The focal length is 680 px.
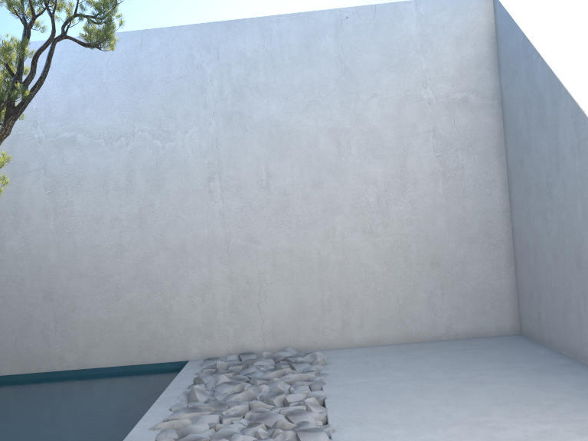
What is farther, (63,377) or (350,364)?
(63,377)

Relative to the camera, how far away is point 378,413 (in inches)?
139

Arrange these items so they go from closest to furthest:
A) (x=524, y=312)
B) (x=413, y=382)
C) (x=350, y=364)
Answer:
(x=413, y=382) → (x=350, y=364) → (x=524, y=312)

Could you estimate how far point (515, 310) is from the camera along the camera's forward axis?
5.53 meters

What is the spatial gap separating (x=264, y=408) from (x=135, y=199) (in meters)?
2.49

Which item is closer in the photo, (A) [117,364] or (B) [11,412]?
(B) [11,412]

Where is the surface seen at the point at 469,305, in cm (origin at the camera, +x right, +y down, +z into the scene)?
(142, 69, 554)

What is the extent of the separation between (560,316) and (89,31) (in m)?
3.49

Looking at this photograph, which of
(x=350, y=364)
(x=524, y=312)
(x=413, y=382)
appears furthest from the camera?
(x=524, y=312)

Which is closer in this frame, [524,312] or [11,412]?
[11,412]

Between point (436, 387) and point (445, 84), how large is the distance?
2637mm

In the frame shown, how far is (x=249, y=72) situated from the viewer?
5.57m

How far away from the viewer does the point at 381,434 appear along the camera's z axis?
10.4 ft

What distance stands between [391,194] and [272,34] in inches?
63.8

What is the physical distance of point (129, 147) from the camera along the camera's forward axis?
5.57m

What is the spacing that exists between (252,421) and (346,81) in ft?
10.1

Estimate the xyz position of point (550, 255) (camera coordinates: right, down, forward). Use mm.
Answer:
(1764, 243, 4768)

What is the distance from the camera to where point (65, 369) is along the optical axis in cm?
554

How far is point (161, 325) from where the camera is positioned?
5540 millimetres

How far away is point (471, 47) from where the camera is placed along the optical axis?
219 inches

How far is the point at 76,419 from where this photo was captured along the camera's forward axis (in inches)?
160

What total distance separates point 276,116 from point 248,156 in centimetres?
39

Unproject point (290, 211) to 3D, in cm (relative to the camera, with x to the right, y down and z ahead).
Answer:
(-3, -7, 555)
